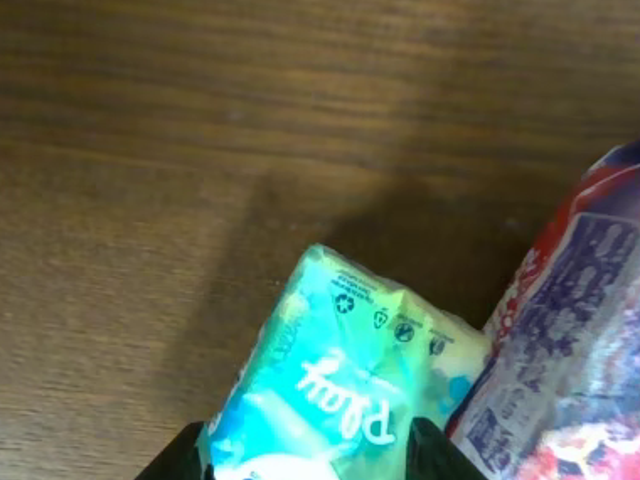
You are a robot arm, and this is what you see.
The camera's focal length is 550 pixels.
[request] Should the TCP slide left or right to align with the packet at (366,362)?
[reply] right
[request] depth from camera for the packet at (366,362)
[reply] approximately 0.128 m
